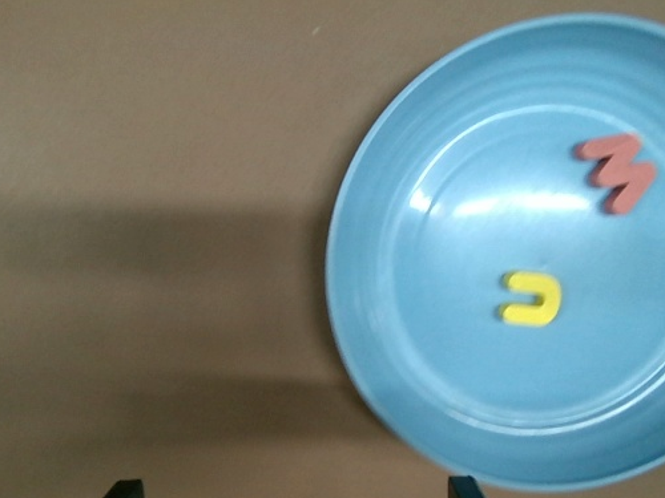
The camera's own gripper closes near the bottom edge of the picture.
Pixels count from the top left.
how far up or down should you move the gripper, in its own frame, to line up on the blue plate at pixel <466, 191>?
Go 9.8 centimeters up.
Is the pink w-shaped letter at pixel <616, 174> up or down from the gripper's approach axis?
Move the gripper up.
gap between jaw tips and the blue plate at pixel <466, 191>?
That's about 14.1 centimeters.
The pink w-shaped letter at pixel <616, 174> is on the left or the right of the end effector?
Going by the photo, right.
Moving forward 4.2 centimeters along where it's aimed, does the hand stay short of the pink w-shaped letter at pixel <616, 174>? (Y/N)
Y
